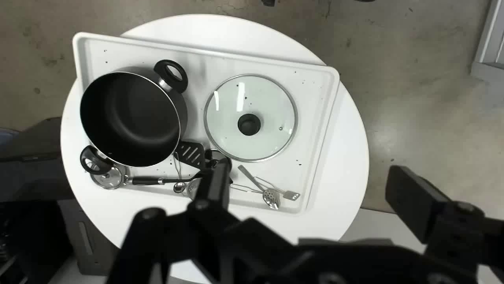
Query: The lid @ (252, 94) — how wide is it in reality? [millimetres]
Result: 248
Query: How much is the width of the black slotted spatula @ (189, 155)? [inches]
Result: 3.4
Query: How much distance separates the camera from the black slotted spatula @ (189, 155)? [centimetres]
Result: 81.4
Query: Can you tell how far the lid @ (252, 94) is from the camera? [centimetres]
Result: 74.2
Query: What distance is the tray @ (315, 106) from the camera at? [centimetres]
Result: 73.4
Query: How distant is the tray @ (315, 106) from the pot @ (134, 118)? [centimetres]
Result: 49.7
